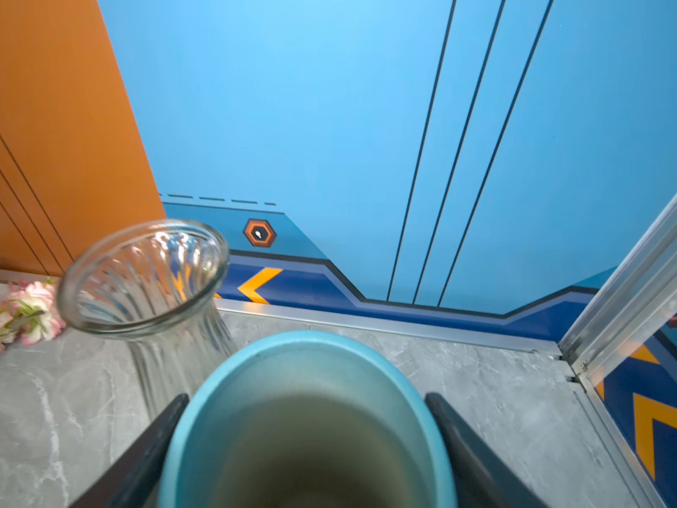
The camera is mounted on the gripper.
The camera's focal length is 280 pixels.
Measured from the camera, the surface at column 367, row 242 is 381 millimeters away.
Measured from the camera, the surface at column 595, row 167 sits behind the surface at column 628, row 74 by 46 millimeters.
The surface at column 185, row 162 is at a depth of 328 millimeters.
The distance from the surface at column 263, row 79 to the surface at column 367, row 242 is 215 millimeters.
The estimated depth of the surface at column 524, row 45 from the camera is 255 millimeters.
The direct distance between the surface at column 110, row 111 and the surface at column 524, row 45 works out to 419 millimeters.
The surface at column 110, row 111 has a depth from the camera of 295 millimeters.
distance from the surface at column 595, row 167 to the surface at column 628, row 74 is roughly 77 millimeters
